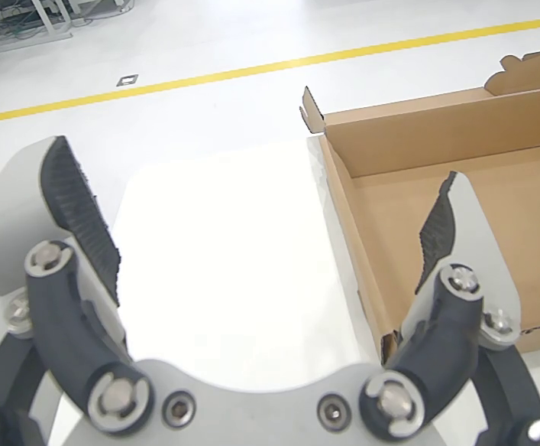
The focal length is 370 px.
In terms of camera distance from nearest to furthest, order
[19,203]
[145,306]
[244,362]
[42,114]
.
[19,203] → [244,362] → [145,306] → [42,114]

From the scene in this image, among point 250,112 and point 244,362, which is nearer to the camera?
point 244,362

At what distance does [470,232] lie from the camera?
0.10 m

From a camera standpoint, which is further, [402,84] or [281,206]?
[402,84]

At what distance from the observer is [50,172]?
0.09m

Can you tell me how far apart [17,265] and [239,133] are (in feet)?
5.34

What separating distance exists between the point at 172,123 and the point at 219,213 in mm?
1503

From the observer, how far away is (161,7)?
9.649 ft

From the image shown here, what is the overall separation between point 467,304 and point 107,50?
303.5cm

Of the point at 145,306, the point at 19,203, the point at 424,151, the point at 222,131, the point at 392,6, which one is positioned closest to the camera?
the point at 19,203

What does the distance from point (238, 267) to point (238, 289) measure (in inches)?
0.92

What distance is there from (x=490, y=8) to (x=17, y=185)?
274.3cm

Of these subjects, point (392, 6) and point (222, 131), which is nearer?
point (222, 131)

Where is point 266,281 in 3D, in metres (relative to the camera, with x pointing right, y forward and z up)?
(-0.004, 0.358, -0.054)

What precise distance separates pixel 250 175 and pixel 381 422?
39.5 cm

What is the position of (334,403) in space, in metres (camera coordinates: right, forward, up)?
(0.011, 0.069, -0.031)

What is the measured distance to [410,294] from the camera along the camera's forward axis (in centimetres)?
32.1

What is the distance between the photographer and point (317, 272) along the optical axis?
0.36m

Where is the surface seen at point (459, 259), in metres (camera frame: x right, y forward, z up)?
(0.046, 0.092, -0.009)

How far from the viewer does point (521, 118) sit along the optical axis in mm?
383

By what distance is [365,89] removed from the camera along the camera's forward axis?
171.9 cm

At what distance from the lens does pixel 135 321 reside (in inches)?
13.67

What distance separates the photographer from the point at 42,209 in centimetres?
8.2
